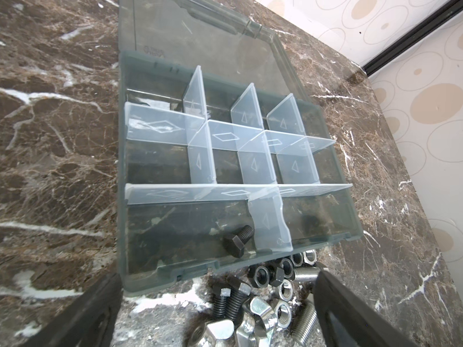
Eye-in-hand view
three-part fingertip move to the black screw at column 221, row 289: 0.6 centimeters to the right, 8.7 centimeters down, 5.7 centimeters forward
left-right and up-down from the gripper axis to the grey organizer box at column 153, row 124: 5.8 centimeters to the left, 4.2 centimeters up
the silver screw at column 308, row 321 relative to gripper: 10.5 centimeters to the right, 15.0 centimeters down, 6.3 centimeters forward
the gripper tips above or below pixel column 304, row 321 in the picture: above
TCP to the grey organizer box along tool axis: 12.7 centimeters
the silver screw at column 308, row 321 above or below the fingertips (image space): below
